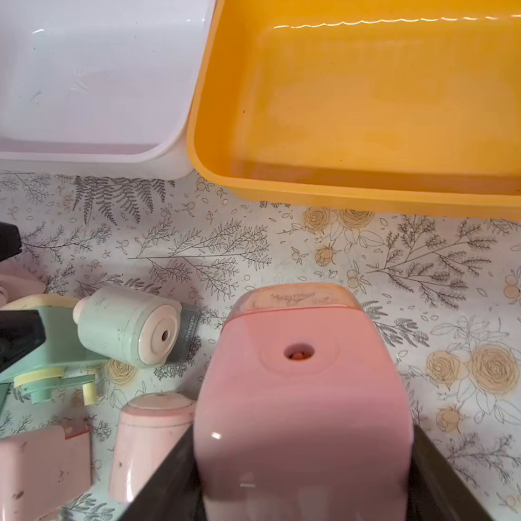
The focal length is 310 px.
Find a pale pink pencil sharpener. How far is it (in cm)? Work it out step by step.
Pixel: (302, 430)
Opposite edges: (196, 417), (410, 417)
Size in the image = 410 - 196 = 214 px
True size ~ 4.9 cm
Distance = focal length * true size / size in the image = 310 * 4.9 / 214 = 7.1 cm
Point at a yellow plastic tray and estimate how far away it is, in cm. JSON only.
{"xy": [439, 103], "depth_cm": 33.3}
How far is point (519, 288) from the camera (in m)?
0.281
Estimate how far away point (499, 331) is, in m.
0.276
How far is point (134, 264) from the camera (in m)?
0.360
